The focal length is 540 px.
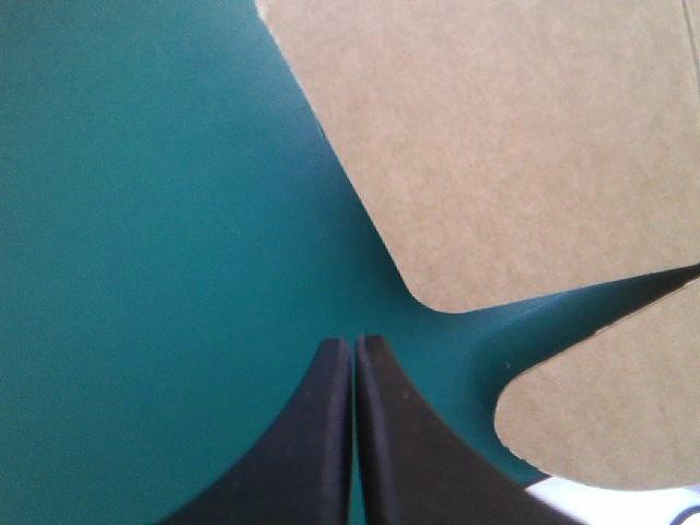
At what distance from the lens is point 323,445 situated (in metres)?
0.076

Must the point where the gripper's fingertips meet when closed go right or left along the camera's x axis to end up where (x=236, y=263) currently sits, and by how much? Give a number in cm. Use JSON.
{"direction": "left", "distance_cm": 4.5}

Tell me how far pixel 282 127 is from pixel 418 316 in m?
0.091

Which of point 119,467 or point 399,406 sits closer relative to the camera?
point 399,406

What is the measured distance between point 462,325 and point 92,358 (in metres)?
0.152

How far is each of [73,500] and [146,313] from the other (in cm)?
9.0

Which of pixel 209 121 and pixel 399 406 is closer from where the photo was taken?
pixel 399 406

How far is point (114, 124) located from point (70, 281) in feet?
0.220

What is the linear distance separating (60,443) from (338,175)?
0.164 metres

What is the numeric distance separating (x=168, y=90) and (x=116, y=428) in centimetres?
14.1

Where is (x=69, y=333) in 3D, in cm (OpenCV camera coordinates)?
(-11.4, 4.0, 22.6)

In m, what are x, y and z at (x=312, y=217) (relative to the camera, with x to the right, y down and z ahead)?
(-0.013, -0.007, 0.212)

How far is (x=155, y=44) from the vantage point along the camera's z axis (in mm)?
208

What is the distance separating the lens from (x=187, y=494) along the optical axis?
23.1cm

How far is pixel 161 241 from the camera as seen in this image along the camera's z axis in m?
0.218

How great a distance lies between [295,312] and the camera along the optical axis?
217 mm

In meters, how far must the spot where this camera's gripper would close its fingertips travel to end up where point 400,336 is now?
0.097

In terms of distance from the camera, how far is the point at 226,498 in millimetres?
63

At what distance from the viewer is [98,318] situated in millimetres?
224

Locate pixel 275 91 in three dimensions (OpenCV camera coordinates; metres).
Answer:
(-0.027, -0.055, 0.207)

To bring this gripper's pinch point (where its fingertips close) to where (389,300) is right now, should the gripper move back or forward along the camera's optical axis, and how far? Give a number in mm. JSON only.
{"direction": "forward", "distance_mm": 93}

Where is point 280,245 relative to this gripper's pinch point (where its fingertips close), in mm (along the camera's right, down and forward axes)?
(-27, -28, 94)

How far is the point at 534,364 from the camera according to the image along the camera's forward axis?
0.209 m

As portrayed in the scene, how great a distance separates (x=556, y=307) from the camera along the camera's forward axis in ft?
0.682
